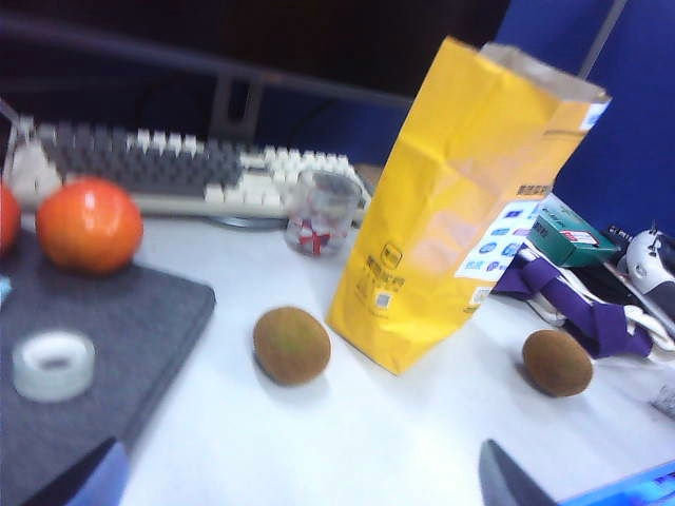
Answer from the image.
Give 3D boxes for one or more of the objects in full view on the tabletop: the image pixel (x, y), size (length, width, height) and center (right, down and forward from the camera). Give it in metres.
1. brown kiwi fruit: [291, 346]; [0.061, 0.046, 0.050]; [-0.042, 0.085, 0.399] m

